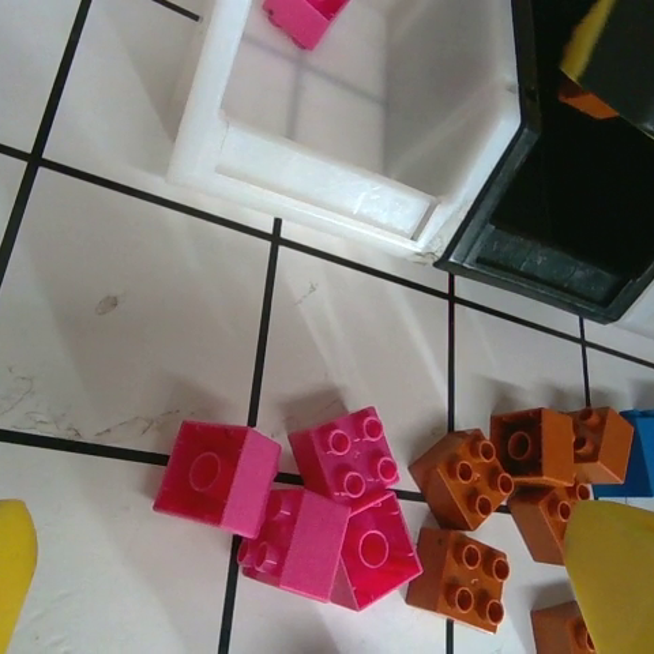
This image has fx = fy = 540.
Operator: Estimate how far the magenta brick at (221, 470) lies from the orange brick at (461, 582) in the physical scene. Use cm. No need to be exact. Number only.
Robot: 11
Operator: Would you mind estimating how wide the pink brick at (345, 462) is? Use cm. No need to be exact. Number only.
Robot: 3
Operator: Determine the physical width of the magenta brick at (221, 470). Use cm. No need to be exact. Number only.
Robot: 4
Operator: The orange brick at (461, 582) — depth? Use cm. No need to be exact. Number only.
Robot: 21
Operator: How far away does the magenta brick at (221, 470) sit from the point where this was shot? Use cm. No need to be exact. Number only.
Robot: 17
